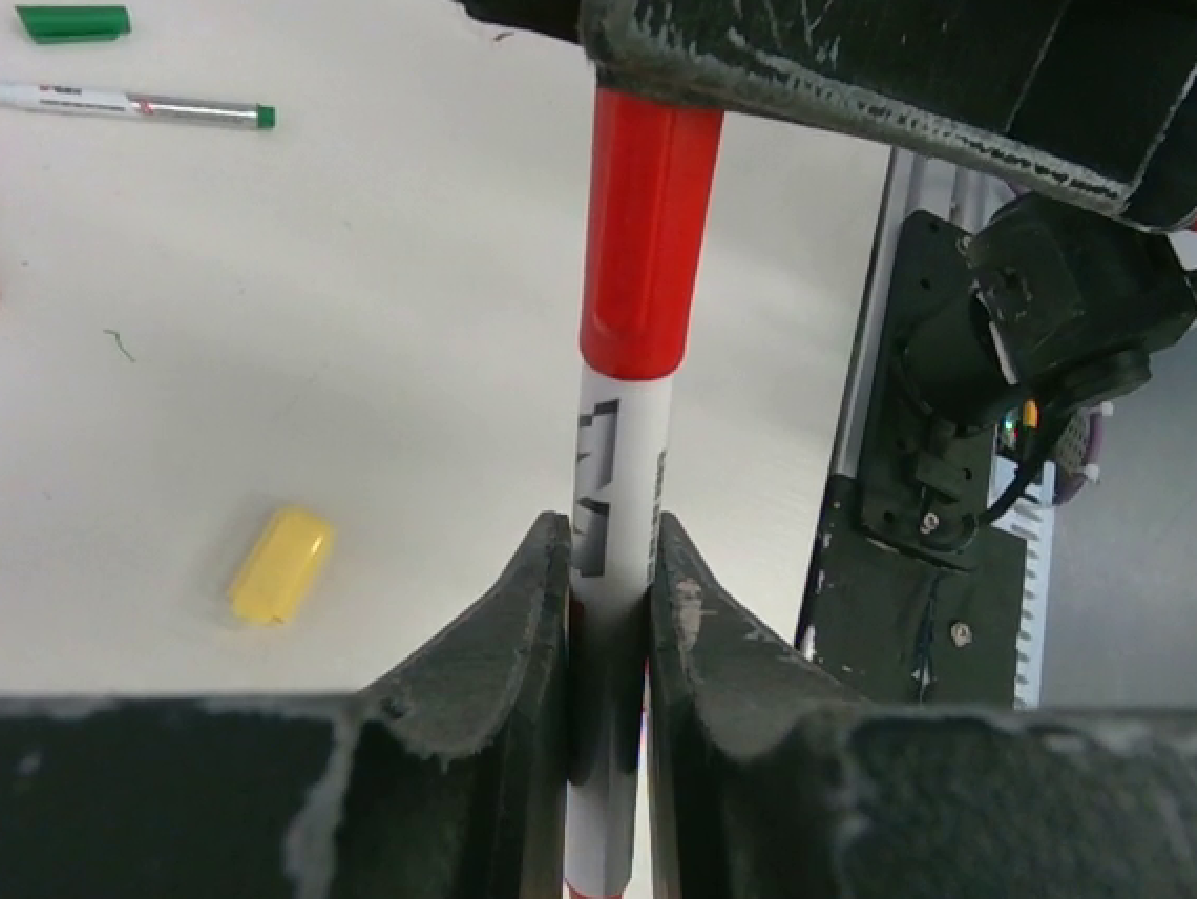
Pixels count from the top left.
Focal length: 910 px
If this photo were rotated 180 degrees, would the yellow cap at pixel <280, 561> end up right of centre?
Yes.

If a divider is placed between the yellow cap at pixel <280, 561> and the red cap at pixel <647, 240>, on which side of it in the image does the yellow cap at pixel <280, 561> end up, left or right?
Left.

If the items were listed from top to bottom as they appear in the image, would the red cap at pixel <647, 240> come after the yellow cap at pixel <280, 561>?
No.

